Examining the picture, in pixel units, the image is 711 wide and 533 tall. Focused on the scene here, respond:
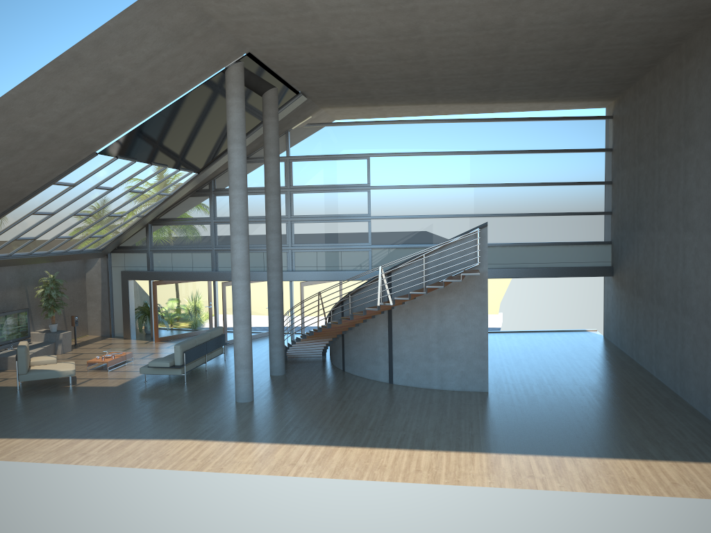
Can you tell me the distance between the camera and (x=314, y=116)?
18646 mm

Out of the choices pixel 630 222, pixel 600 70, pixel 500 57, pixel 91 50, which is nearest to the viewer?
pixel 91 50

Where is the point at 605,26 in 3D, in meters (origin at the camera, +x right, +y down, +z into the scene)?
(4.51, -4.34, 11.11)

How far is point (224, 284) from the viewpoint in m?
18.9

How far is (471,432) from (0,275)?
1400 centimetres

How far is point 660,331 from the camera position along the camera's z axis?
13847mm

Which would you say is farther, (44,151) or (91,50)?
(44,151)

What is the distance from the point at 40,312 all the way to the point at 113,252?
3043mm

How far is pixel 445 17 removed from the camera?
10.5m

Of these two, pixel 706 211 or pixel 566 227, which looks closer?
pixel 706 211

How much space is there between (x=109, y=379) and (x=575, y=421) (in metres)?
10.6

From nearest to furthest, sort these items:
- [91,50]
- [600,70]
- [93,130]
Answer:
[91,50], [93,130], [600,70]

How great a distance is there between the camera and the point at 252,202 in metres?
19.1

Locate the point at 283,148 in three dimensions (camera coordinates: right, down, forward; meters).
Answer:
(-2.19, -3.60, 18.73)

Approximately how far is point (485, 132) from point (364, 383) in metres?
8.66

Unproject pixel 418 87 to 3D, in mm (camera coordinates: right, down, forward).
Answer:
(1603, -4578, 15706)

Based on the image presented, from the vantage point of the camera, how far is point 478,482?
8570 millimetres

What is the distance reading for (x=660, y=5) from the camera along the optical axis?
10.1 meters

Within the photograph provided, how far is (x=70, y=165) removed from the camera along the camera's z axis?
12.9 meters

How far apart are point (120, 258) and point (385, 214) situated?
30.1ft

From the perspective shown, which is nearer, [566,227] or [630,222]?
[630,222]

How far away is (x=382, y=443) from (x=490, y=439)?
1812mm

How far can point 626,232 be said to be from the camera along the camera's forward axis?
16696mm
